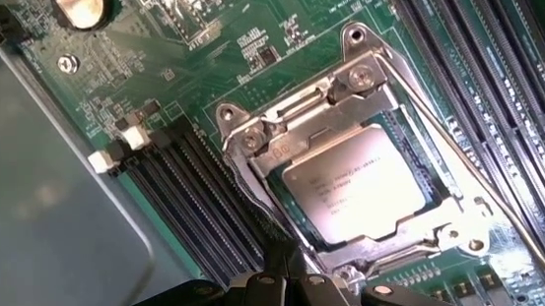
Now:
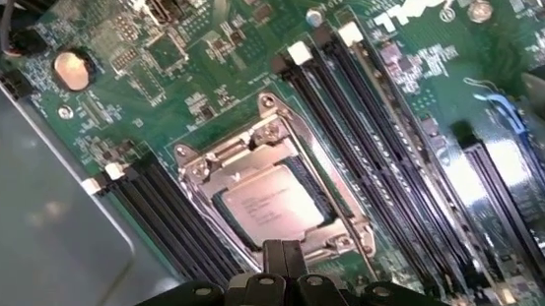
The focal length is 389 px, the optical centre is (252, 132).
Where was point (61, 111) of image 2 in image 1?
[62, 63]
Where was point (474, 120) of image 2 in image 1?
out of view
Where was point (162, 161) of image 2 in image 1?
[197, 130]
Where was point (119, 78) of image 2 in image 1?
[146, 11]
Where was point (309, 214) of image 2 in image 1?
[405, 195]
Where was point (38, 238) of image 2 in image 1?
[27, 230]
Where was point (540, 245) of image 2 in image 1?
out of view
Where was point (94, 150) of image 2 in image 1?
[104, 116]
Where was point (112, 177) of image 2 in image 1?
[133, 146]
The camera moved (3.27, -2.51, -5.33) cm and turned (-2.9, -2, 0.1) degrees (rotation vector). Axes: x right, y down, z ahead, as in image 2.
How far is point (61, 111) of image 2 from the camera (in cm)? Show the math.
In image 1: (62, 63)
Lens distortion: small
Without the rotation = (62, 63) rotated by (2.9, 2, -0.1) degrees = (77, 44)
Shift in y = 44 - 111 = -67 px
Pixels from centre = 44 - 132 = -88 px
Depth = (focal length × move down - pixels from centre × move ahead) / shift = (389 × (-2.51) - (-88) × (-5.33)) / (-67) = (-976.39 - 469.04) / (-67) = -1445.43 / (-67) = 21.6 cm
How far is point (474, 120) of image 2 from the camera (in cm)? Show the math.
In image 1: out of view, so can't triangulate
Depth by eye ≈ 16.5 cm
